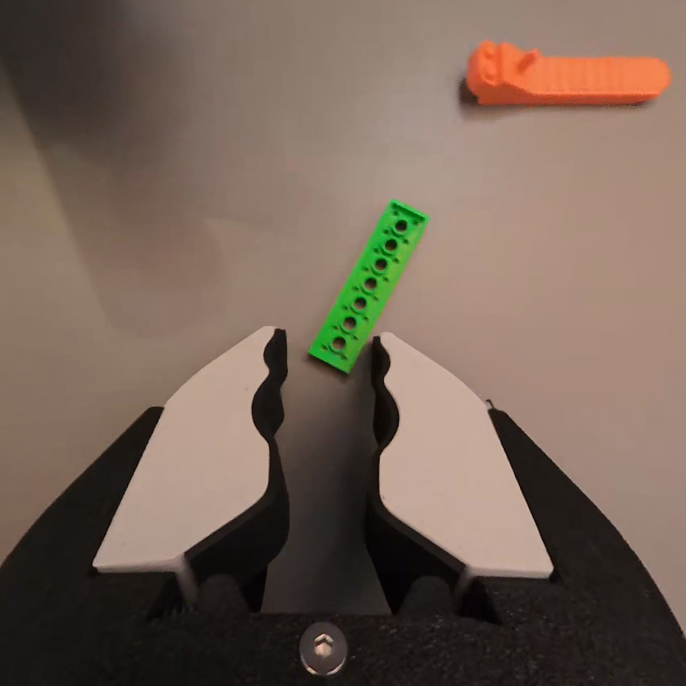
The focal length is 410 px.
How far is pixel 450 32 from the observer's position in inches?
6.71

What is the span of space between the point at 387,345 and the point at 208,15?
0.515ft

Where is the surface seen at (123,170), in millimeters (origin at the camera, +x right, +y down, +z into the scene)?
(-85, -66, 159)

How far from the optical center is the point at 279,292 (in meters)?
0.152

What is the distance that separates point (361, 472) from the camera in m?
0.142

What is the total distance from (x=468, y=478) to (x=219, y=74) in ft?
0.574

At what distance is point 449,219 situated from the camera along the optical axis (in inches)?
6.20

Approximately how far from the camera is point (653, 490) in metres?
0.141

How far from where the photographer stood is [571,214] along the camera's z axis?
0.158 metres

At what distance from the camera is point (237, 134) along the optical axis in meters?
0.162

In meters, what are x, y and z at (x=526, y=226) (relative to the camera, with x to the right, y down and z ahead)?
(0.068, -0.043, 0.157)

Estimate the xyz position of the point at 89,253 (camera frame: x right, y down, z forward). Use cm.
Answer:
(-9.6, -3.3, 15.4)

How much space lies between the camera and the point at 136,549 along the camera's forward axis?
61 millimetres

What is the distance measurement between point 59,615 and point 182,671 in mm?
22

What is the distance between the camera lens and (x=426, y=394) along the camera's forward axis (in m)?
0.098

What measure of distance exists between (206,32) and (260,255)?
0.095m
